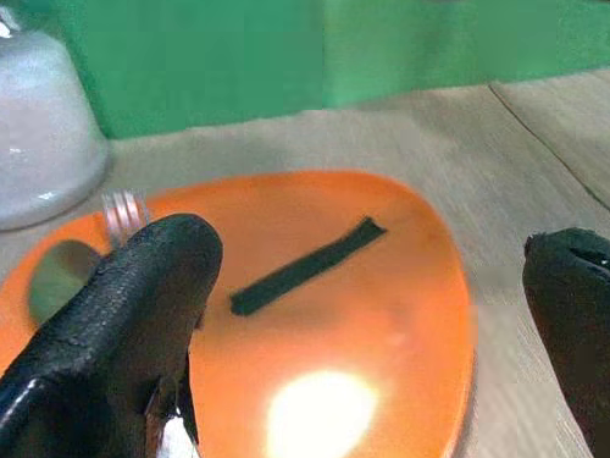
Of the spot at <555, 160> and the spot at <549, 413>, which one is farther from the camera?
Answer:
From the camera's viewpoint, the farther of the spot at <549, 413> and the spot at <555, 160> is the spot at <555, 160>.
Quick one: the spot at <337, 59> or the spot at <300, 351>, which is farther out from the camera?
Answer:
Given the spot at <300, 351> and the spot at <337, 59>, the farther one from the lens is the spot at <337, 59>.
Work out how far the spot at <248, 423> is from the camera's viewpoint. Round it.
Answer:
The estimated depth of the spot at <248, 423> from the camera is 0.21 metres.
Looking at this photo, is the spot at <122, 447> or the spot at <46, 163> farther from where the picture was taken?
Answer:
Of the two, the spot at <122, 447> and the spot at <46, 163>, the farther is the spot at <46, 163>.
